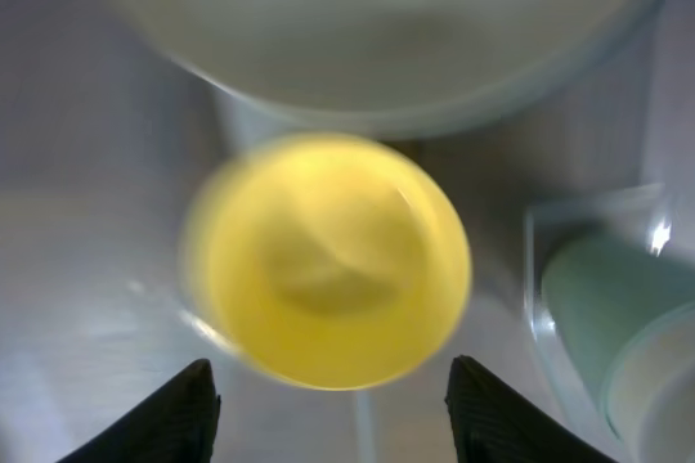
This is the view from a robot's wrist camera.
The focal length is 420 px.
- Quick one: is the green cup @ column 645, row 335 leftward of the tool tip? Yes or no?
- no
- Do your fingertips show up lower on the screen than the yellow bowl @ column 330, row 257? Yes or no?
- yes
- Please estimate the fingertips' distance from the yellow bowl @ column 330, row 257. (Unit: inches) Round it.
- 5 in
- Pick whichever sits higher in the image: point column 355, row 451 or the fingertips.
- the fingertips
